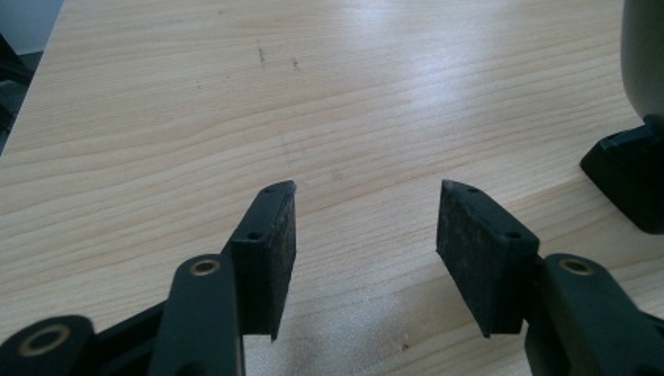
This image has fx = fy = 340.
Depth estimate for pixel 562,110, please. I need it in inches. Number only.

7.6

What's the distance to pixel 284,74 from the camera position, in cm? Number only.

22.2

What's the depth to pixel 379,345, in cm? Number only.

12.1

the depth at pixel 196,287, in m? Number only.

0.062

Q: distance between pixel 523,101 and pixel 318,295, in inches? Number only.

6.5

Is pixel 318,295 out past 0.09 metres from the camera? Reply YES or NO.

YES

